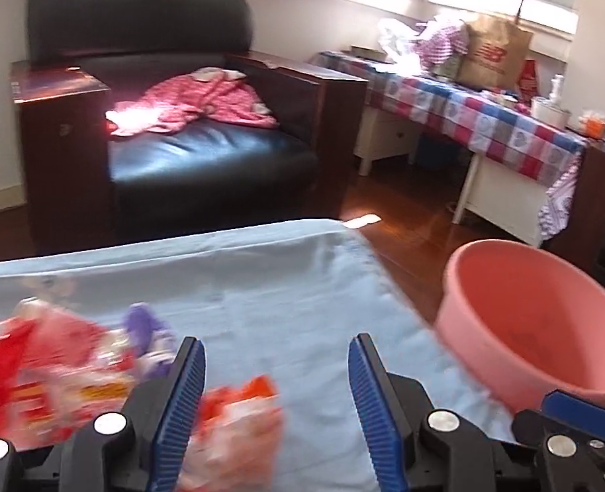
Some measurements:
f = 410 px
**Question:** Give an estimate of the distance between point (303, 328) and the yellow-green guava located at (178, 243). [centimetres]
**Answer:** not in view

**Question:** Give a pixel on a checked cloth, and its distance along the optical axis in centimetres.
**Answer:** (481, 112), 136.5 centimeters

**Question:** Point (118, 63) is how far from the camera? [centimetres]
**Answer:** 106.3

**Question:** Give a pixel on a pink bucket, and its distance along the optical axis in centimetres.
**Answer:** (541, 331), 42.8 centimeters

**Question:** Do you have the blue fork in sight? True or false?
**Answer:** false

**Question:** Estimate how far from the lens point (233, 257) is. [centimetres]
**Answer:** 36.5

